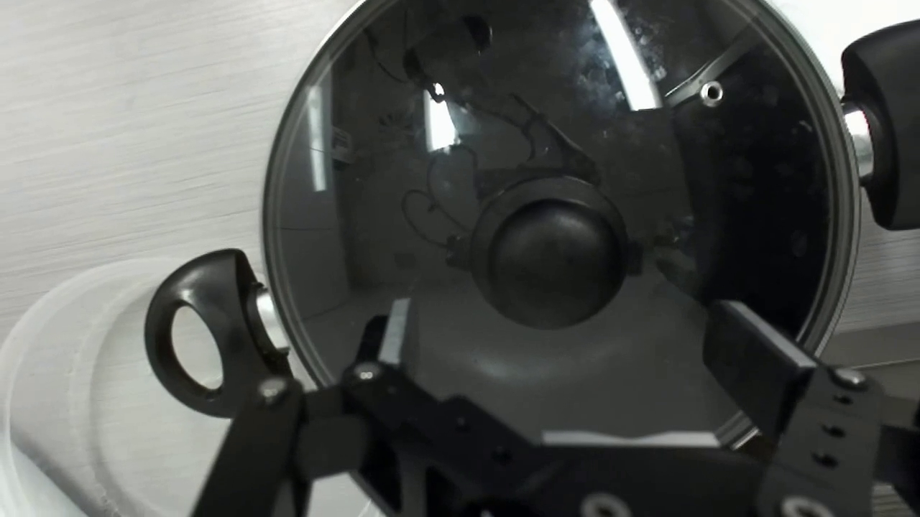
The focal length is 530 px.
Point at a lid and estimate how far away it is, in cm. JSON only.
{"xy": [557, 159], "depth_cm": 20.0}
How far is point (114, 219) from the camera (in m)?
0.355
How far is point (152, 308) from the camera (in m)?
0.248
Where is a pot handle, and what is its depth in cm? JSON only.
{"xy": [212, 286], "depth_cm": 24.9}
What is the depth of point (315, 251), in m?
0.234
